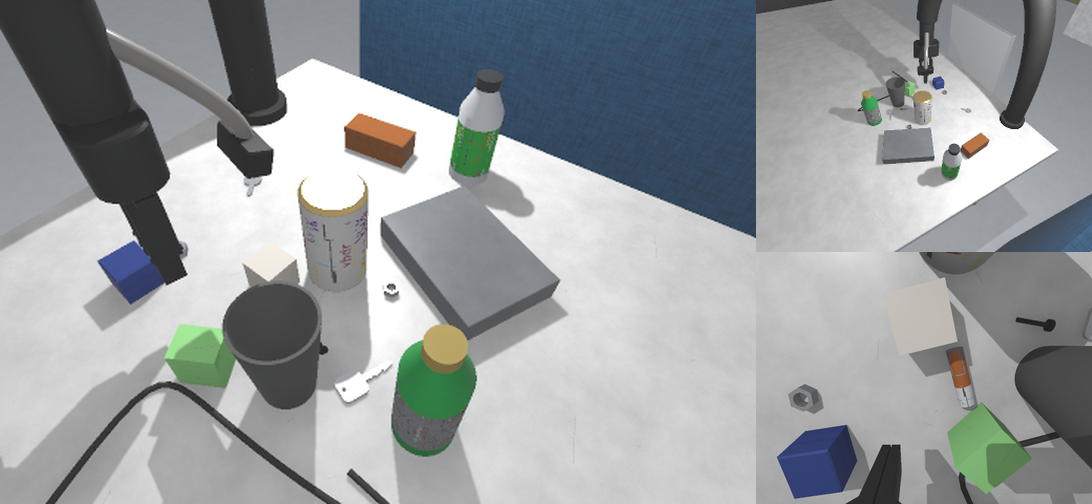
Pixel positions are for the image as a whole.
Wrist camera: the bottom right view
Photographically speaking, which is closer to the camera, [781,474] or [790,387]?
[790,387]

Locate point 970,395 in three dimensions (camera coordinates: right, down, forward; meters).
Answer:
(0.039, 0.014, 0.163)

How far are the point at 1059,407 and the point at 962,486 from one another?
0.445 feet

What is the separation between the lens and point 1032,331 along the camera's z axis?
163 millimetres

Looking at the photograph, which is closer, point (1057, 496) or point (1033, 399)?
point (1033, 399)

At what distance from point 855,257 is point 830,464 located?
15.8cm

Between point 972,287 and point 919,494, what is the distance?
0.21 metres

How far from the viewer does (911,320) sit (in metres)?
0.12

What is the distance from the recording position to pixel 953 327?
124 mm

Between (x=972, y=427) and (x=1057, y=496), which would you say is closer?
(x=972, y=427)

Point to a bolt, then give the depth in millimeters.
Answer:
(1045, 324), 155 millimeters

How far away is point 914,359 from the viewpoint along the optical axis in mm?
168

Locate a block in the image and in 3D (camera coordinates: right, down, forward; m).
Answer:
(985,449), at (0.043, 0.050, 0.137)

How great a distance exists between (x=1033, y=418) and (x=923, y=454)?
110mm

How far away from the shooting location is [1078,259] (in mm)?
149

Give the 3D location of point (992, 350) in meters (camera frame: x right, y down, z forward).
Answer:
(0.058, -0.023, 0.167)

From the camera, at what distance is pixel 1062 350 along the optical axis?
0.13 meters

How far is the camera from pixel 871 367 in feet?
0.56

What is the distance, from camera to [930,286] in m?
0.12

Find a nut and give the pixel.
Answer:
(798, 400)

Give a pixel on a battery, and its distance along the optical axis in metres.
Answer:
[961,376], 0.158 metres
